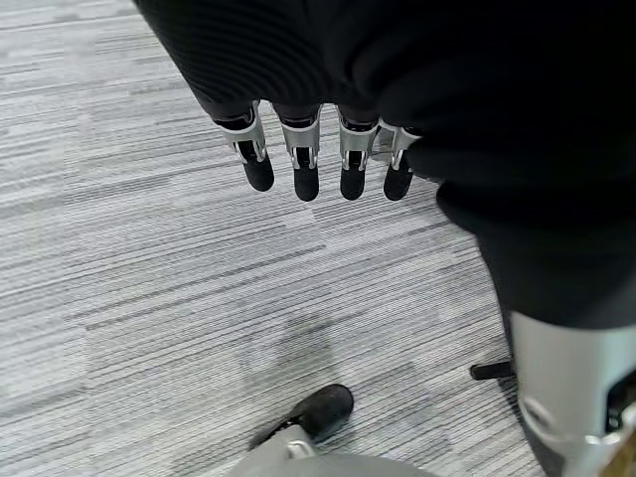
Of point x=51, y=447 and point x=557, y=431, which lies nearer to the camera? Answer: Point x=557, y=431
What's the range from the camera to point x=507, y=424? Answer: 0.541 m
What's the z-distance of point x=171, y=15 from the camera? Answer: 0.066 m
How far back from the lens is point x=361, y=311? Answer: 0.593 m
